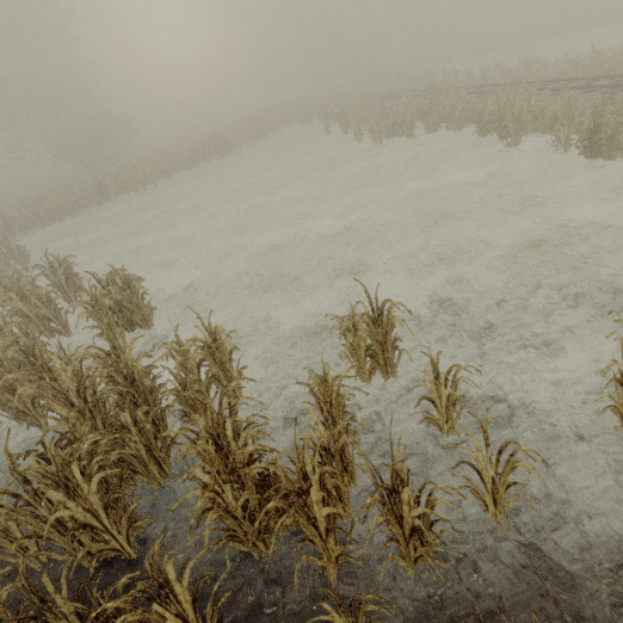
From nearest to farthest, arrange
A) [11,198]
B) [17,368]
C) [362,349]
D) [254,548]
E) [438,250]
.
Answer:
[254,548]
[362,349]
[17,368]
[438,250]
[11,198]

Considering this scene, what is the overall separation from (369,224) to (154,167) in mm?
24152

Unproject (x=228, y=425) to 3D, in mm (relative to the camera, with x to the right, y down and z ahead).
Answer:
(-854, 1167, 4011)

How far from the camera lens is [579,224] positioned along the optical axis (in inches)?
343

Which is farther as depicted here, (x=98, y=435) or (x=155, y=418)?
(x=155, y=418)

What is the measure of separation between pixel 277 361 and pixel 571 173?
424 inches

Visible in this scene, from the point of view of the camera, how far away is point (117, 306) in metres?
9.16

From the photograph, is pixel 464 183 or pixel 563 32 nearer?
pixel 464 183

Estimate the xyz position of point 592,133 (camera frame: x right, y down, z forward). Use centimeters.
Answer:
(807, -514, 1061)

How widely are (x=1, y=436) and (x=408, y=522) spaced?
8190mm

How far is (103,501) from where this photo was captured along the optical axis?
4.26 m

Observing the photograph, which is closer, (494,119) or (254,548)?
(254,548)

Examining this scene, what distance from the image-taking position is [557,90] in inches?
627

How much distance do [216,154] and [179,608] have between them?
33.3 metres

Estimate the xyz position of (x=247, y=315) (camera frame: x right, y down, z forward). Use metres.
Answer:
(-1.53, 0.08, 9.22)

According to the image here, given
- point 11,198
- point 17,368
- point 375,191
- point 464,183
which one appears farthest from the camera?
point 11,198

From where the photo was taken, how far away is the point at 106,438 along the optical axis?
4.50 m

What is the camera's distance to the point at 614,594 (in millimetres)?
3319

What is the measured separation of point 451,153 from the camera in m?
16.4

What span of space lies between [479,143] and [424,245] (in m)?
9.83

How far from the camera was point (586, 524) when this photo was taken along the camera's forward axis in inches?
150

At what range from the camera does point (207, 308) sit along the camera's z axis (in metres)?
10.1
